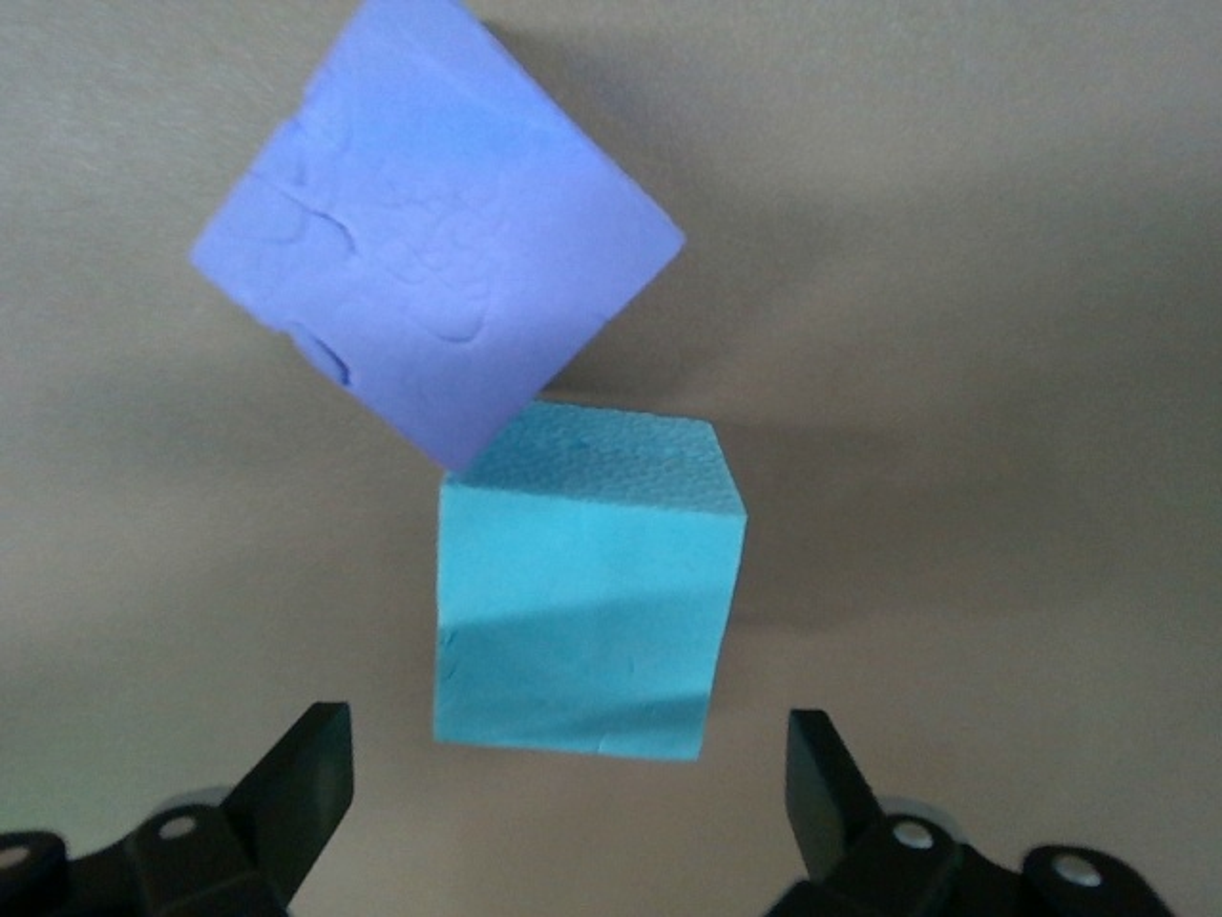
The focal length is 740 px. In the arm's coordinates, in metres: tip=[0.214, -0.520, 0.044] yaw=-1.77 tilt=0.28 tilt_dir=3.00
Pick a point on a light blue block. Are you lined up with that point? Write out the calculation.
Light blue block: at (583, 583)
Going straight down, the gripper lands at: (570, 746)
Offset right in the picture ≈ 0.005 m
Offset up in the picture ≈ 0.045 m
Picture right, in the arm's axes = (cos(yaw), sin(yaw)) = (cos(-1.77), sin(-1.77)) = (-0.198, -0.980)
Picture up, in the arm's axes = (-sin(yaw), cos(yaw)) = (0.980, -0.198)
Move = offset right × picture right + offset up × picture up = 0.005 × (-0.198, -0.980) + 0.045 × (0.980, -0.198) = (0.043, -0.014) m
Goal = tip + move = (0.214, -0.520) + (0.043, -0.014) = (0.257, -0.534) m
Distance to move = √(0.043² + (-0.014)²) = 0.045 m
Lined up (within 0.02 m)? 0.045 ≥ 0.02, so no
